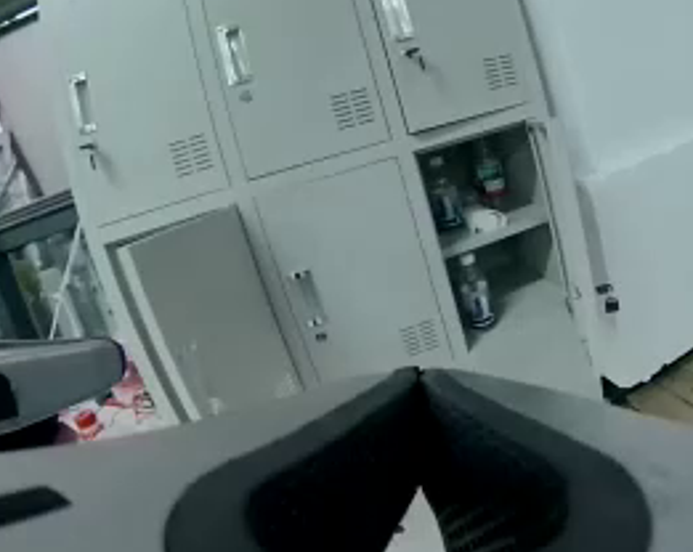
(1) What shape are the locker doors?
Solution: Rectangular.
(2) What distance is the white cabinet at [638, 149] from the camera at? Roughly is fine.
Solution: Roughly 0.67 metres
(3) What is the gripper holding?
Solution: The gripper doesn't appear to be holding anything.
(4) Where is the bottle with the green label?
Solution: It is on the upper shelf inside the open locker on the right.
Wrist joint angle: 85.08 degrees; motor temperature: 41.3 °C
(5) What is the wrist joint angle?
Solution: 85.08 degrees
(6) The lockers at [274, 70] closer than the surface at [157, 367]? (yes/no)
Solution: Yes
